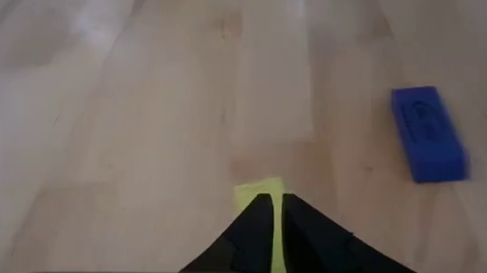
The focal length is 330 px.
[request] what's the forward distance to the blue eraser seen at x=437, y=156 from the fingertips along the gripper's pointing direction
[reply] 2.9 centimetres ahead.
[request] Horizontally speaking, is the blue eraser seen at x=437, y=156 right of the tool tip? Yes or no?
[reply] yes
